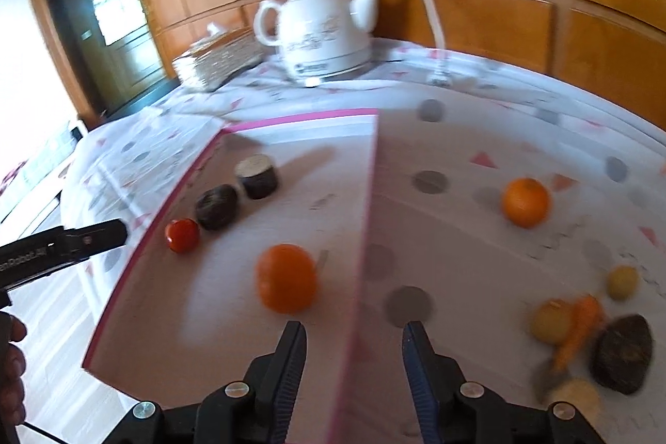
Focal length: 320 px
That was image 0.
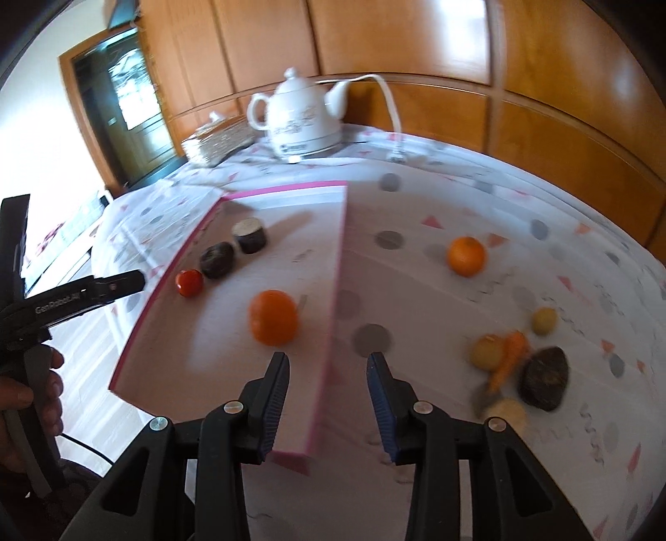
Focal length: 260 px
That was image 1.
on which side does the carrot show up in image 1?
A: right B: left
A: right

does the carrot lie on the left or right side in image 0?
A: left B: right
B: right

